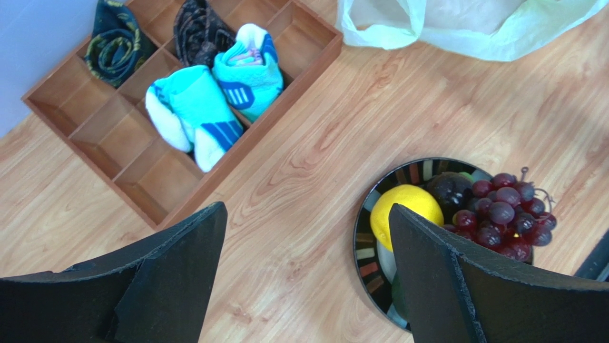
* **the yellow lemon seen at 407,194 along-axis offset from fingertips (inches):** 5
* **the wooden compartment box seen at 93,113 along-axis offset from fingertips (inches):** 9
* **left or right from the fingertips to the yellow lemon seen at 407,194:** right
